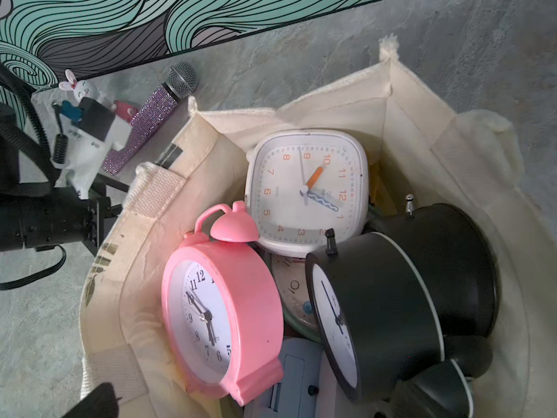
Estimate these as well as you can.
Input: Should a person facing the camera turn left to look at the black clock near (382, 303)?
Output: yes
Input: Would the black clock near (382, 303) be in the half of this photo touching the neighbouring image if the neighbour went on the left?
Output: no
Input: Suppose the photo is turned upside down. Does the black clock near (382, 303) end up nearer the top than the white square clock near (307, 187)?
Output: yes
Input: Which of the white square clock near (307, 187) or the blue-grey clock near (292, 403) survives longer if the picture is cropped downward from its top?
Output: the blue-grey clock
